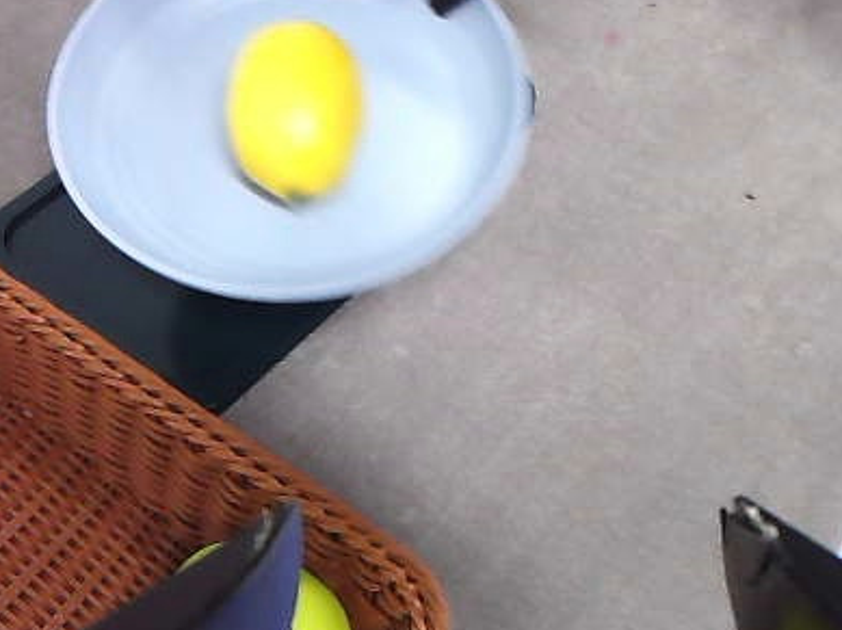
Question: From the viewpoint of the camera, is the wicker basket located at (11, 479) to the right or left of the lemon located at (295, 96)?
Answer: left

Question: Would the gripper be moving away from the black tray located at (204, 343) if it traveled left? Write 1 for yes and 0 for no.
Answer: 0

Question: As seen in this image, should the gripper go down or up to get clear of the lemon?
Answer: down

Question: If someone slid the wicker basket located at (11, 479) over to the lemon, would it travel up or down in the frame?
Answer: up

